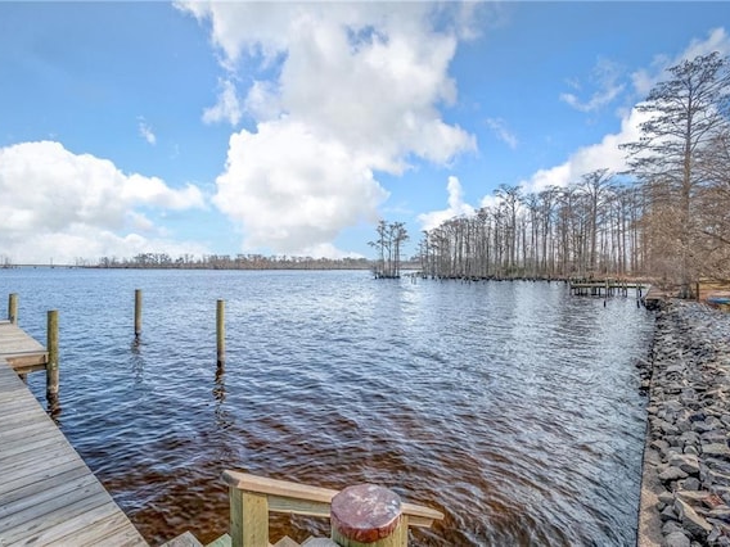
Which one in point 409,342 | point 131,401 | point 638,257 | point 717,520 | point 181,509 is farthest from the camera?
point 638,257

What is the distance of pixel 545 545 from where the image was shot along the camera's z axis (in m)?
3.85

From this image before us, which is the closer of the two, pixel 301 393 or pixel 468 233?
pixel 301 393

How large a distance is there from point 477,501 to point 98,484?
428 cm

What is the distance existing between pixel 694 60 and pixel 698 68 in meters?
0.45

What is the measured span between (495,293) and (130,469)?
3450 centimetres

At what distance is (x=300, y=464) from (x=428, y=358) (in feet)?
22.0

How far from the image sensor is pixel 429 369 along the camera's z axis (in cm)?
1033

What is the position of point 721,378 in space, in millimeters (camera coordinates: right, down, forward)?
(6724, 1979, 6771)

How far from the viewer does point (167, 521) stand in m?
4.25

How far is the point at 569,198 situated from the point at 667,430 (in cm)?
5155

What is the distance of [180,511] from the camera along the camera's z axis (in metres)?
4.42

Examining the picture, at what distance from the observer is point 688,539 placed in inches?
122

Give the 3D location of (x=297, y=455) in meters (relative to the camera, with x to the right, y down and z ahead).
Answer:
(-1.03, 2.81, 5.68)

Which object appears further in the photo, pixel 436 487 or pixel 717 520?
pixel 436 487

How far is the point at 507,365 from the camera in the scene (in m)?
10.6

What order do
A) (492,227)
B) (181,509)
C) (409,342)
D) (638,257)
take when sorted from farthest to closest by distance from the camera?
(492,227) > (638,257) > (409,342) > (181,509)

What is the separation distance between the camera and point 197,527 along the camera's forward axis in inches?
163

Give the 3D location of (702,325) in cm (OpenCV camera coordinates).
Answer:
(1125, 175, 1199)

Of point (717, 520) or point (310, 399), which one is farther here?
point (310, 399)

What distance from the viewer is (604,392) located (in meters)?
8.15

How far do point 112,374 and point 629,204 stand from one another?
53102 mm

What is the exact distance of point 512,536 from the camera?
13.1 ft
